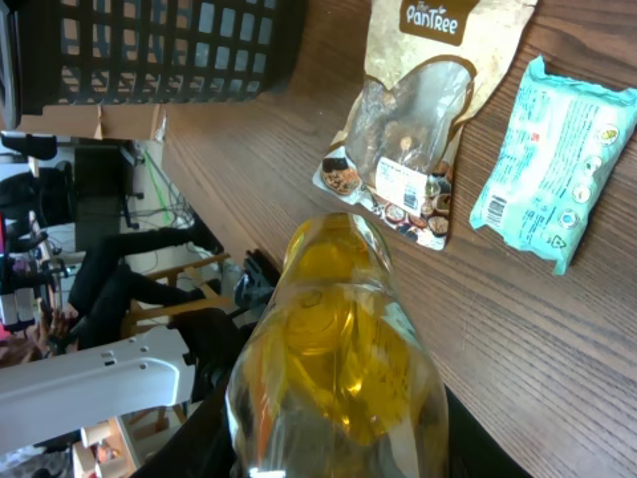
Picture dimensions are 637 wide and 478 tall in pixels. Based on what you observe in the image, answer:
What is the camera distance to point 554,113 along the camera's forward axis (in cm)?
26.0

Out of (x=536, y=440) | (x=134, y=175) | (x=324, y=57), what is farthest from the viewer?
(x=134, y=175)

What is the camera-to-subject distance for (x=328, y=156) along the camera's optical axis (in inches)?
16.95

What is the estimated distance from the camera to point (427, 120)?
1.133 ft

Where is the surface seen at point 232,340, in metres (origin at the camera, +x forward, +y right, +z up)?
(0.446, -0.086, -0.103)

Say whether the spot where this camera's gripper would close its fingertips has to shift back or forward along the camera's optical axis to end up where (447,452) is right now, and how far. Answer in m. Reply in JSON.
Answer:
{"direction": "back", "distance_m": 0.030}

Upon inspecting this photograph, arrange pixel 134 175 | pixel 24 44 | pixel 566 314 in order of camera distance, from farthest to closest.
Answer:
1. pixel 134 175
2. pixel 24 44
3. pixel 566 314

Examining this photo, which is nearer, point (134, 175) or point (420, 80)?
point (420, 80)

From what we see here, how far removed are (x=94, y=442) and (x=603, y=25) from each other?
2.147m

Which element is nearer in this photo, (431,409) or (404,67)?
(431,409)

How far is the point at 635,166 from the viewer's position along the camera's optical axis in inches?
9.88

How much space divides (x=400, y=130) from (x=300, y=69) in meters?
0.207

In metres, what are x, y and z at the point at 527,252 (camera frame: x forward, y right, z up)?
(0.312, 0.157, -0.010)

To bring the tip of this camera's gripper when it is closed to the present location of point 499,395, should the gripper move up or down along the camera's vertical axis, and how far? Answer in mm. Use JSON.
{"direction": "down", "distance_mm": 94}

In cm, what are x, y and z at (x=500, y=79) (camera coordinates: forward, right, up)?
(30.7, 13.5, 11.8)

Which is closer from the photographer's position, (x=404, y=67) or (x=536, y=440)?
(x=536, y=440)

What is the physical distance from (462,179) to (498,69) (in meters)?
0.089

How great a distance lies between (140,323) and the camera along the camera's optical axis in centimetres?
46.6

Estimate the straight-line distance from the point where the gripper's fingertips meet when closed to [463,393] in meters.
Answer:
0.321

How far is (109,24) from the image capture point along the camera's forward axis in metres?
0.377

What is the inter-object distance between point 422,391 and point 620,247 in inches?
10.23

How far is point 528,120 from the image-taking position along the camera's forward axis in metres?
0.275

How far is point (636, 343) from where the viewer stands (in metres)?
0.260

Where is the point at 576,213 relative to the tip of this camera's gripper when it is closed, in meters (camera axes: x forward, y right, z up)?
(0.167, 0.158, 0.051)

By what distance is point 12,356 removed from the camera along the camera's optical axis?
1.207ft

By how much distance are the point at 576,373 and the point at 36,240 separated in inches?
132.60

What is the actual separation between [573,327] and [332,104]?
0.323 metres
